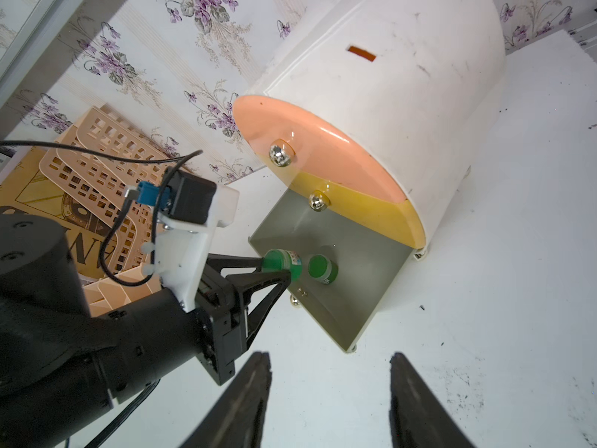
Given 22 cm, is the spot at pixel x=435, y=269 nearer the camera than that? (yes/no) No
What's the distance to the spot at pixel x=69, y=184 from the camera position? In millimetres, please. Approximately 616 mm
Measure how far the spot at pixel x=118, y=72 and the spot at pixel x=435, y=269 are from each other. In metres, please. Approximately 0.637 m
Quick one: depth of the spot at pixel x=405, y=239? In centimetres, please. Approximately 23.6 cm
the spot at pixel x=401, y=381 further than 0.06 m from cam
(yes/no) Yes
